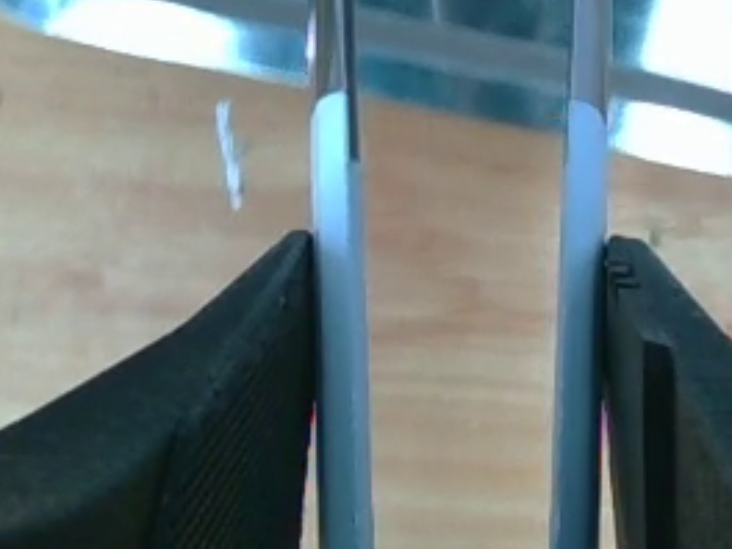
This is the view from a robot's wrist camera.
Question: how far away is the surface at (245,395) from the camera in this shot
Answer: ~102mm.

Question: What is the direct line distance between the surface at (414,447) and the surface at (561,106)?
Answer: ~94mm.

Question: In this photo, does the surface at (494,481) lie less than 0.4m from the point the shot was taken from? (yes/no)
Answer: Yes.

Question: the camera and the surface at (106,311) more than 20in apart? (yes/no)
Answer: No.

